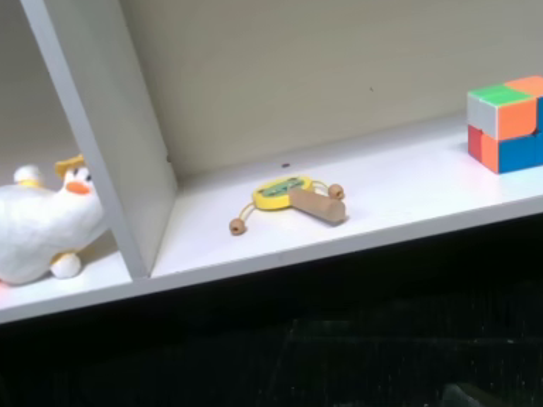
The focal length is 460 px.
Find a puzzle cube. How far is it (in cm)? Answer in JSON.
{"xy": [521, 110], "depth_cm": 30.7}
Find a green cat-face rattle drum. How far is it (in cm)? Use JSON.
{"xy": [289, 192], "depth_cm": 36.4}
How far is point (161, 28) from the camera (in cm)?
42.8
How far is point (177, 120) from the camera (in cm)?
46.9
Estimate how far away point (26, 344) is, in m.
0.463
